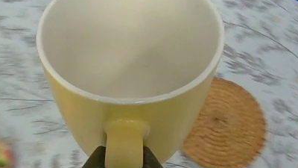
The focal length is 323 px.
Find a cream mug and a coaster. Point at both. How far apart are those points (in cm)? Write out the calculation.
Cream mug: at (129, 65), depth ≈ 18.6 cm
Coaster: at (226, 124), depth ≈ 34.3 cm
Gap across the image ≈ 11.3 cm
Depth gap = 34.3 − 18.6 = 15.7 cm
Distance = √(gap across the image² + depth gap²) = √(11.3² + 15.7²) = 19.3 cm
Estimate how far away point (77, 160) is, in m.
0.314
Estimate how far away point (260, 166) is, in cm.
33.2
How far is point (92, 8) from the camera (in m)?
0.162
